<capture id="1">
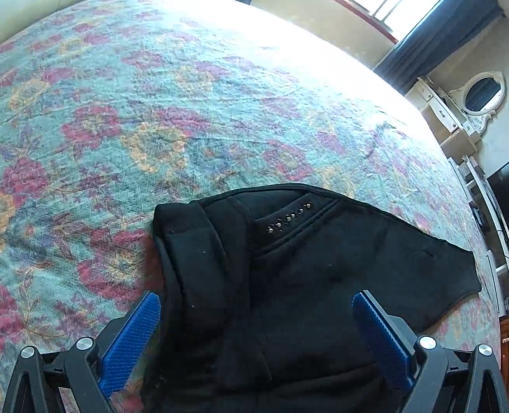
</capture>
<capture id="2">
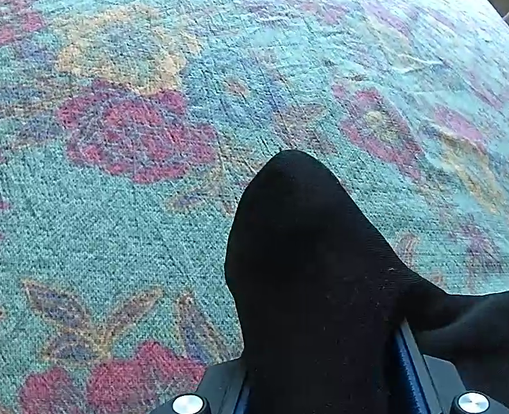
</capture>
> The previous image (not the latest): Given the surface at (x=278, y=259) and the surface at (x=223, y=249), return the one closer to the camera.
The surface at (x=223, y=249), I think.
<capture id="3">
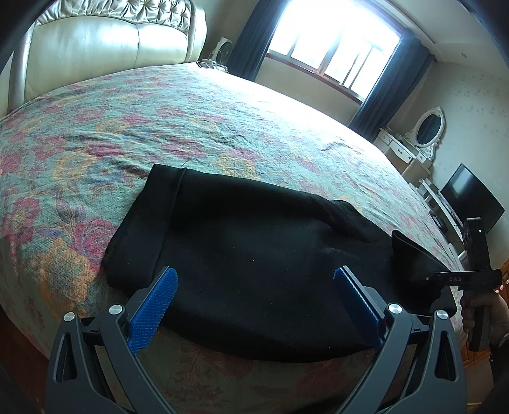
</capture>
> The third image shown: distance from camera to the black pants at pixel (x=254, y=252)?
I'd estimate 182 mm.
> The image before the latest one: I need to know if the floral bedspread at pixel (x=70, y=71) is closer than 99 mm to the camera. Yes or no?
no
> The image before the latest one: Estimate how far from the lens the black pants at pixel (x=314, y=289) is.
Depth: 107 mm.
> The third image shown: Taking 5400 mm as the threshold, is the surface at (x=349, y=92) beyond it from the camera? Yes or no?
no
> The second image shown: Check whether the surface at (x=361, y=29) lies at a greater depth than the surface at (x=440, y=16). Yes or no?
no
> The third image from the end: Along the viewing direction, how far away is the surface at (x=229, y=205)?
232 mm, roughly.
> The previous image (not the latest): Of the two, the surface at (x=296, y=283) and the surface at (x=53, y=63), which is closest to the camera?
the surface at (x=296, y=283)
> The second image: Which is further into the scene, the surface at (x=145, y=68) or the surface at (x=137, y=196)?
The surface at (x=145, y=68) is further.
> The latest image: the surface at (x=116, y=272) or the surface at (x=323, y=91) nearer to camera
The surface at (x=116, y=272).
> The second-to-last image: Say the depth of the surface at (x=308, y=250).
112 mm.
